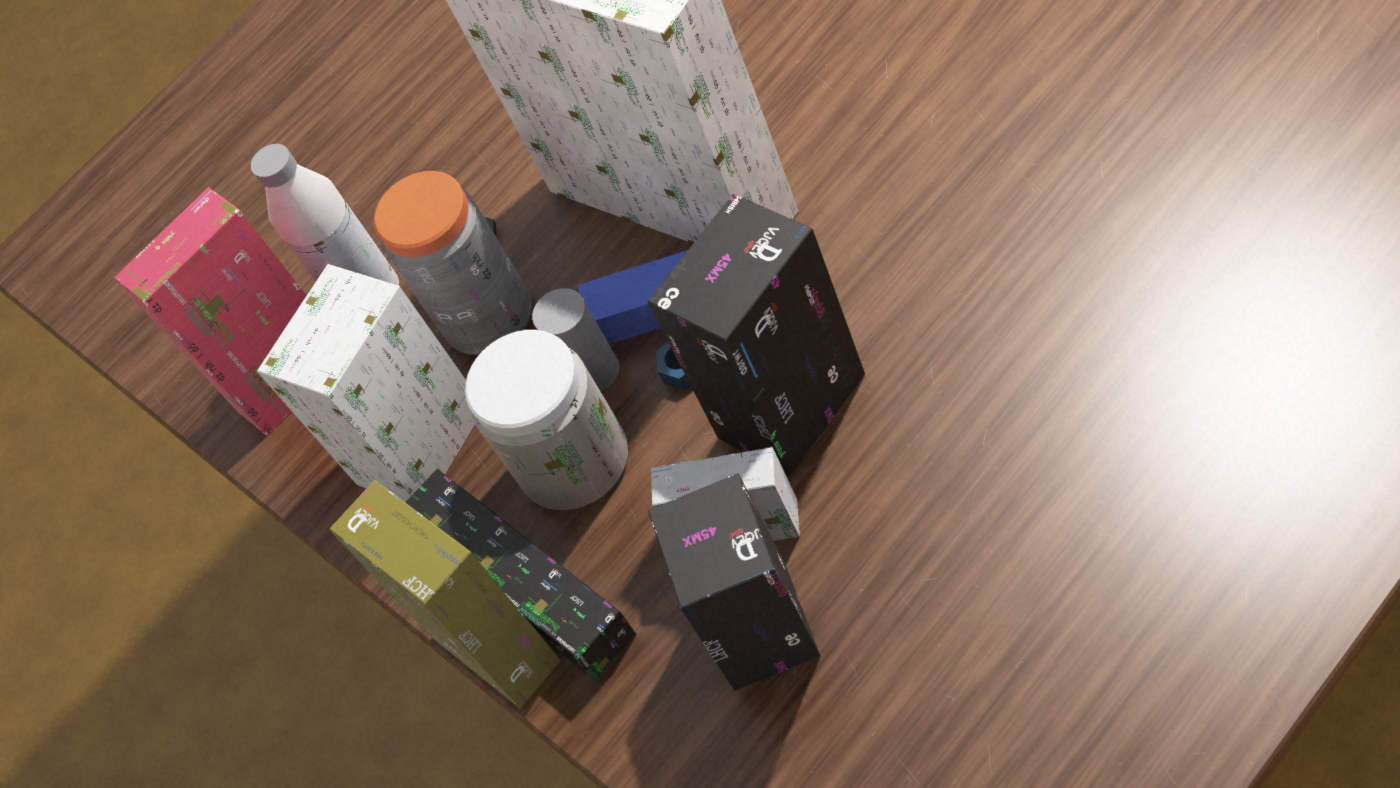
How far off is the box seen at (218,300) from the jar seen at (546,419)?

0.28 metres.

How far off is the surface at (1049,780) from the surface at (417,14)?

0.89 metres.

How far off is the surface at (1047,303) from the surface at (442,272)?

0.43 metres.

